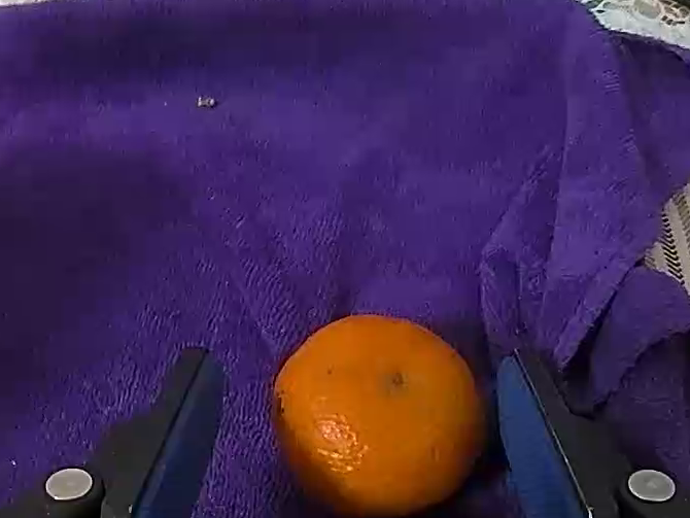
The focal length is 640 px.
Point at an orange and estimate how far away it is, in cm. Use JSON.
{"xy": [378, 412], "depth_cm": 10.7}
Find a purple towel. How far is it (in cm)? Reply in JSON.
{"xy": [29, 203], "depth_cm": 18.7}
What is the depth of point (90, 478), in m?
0.07
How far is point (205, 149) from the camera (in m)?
0.20
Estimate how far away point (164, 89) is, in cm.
21.5
